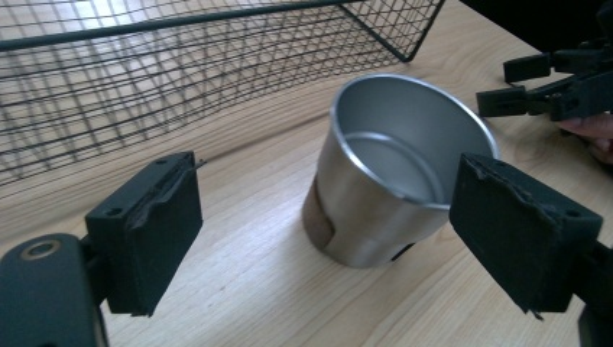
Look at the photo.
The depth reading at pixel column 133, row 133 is 20.3 centimeters.
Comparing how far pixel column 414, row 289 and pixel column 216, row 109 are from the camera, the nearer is pixel column 414, row 289.
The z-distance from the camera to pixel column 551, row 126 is 31.3 centimeters.
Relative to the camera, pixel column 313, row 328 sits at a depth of 15.9 centimeters.
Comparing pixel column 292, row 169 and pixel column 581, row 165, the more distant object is pixel column 581, row 165.
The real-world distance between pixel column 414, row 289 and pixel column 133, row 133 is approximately 20.0 centimeters.
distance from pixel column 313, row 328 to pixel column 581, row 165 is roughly 29.0 centimeters
